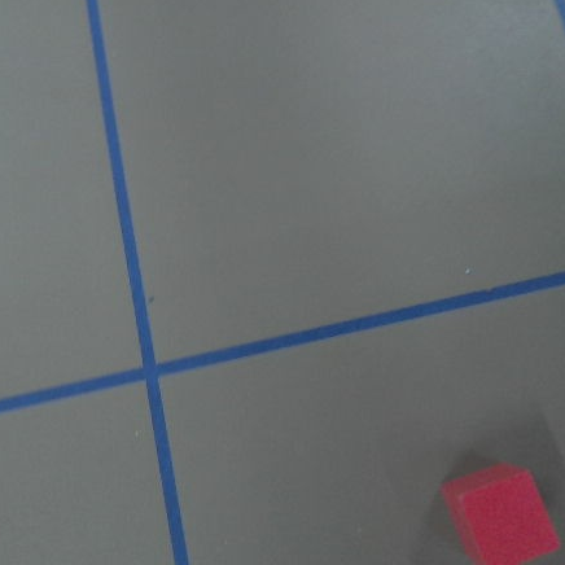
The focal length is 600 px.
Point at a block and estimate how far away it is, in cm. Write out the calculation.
Position in the image: (495, 503)
Edges: (459, 533), (541, 500)
Size in pixels = √((541 - 459)² + (533 - 500)²) = 88 px
Actual size ≈ 5.8 cm
Depth = focal length × actual size / size in pixels = 600 × 5.8 / 88 = 39.5 cm
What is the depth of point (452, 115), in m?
0.523
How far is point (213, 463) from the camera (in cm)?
45.8
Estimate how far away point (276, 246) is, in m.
0.500
